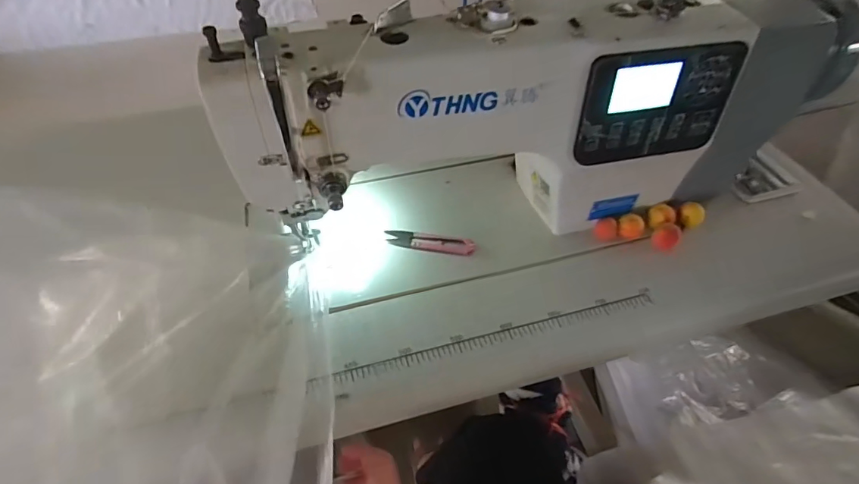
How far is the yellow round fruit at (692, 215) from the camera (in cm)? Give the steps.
Edges: (689, 201), (689, 229)
Actual span ≈ 3.2 cm
Span in pixels = 229 - 201 = 28 px
Focal length ≈ 480 px
Depth = focal length × actual span / span in pixels = 480 × 3.2 / 28 = 54.9 cm
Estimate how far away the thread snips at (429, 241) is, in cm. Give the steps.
Edges: (384, 233), (475, 246)
Actual span ≈ 10.3 cm
Span in pixels = √((475 - 384)² + (246 - 233)²) = 92 px
Depth = focal length × actual span / span in pixels = 480 × 10.3 / 92 = 53.7 cm
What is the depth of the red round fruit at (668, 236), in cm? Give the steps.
Edges: (650, 236), (681, 236)
Actual span ≈ 3.4 cm
Span in pixels = 681 - 650 = 31 px
Depth = focal length × actual span / span in pixels = 480 × 3.4 / 31 = 52.6 cm
